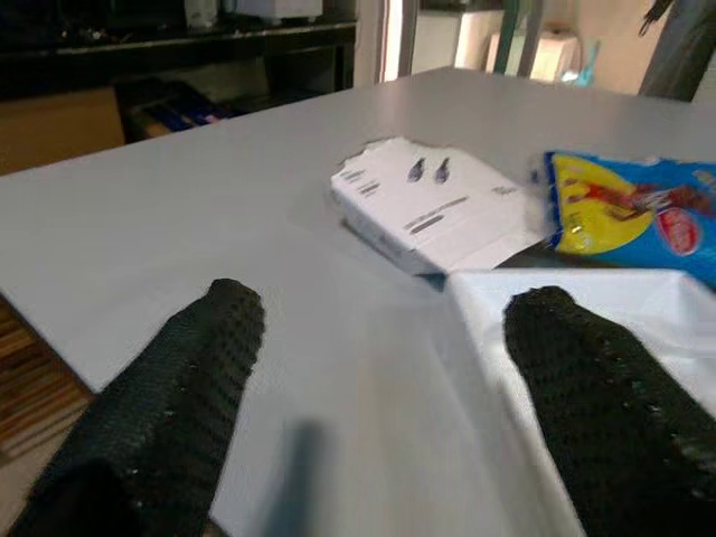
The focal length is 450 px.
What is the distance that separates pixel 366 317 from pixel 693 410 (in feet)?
0.499

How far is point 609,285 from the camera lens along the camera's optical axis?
18.6 cm

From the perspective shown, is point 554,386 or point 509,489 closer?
point 554,386

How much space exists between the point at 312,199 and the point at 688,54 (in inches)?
51.57

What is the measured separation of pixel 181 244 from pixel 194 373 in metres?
0.206

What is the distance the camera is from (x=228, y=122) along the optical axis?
0.459m

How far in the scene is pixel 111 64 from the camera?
0.977 meters

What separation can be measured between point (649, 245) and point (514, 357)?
155 millimetres

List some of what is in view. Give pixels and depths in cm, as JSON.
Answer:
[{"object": "white wrapper", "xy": [442, 210], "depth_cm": 24.5}]

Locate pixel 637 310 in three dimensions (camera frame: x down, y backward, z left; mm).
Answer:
(20, -185, -116)

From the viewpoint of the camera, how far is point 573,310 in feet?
0.288

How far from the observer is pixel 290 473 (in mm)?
143

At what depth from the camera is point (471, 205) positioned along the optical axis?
9.86 inches

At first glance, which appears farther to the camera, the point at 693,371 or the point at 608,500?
the point at 693,371

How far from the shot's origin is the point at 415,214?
9.53 inches

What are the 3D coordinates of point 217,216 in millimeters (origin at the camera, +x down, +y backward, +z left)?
(-29, -288, 87)

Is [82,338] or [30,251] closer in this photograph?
[82,338]

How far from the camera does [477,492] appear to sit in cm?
13.8
